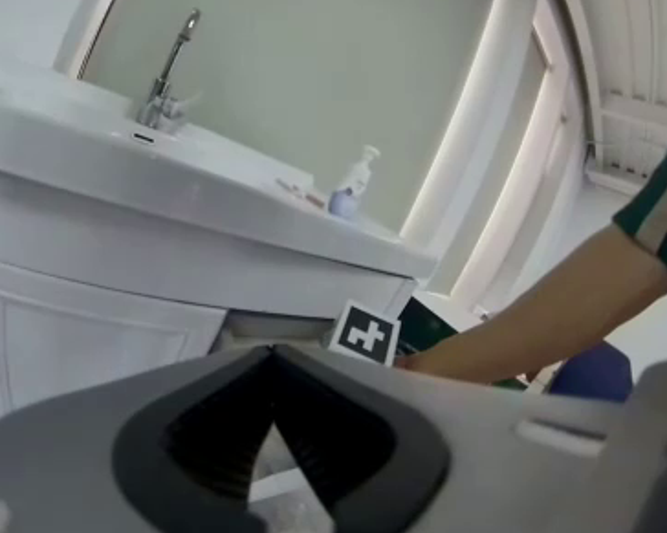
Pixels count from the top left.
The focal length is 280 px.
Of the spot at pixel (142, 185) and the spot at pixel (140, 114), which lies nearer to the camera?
the spot at pixel (142, 185)
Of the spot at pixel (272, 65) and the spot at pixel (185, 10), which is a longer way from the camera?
the spot at pixel (272, 65)
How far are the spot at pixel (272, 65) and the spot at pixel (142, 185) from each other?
~30.6 inches
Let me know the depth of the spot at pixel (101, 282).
~8.0 inches
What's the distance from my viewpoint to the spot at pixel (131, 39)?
~17.3 inches
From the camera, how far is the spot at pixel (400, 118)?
~44.7 inches
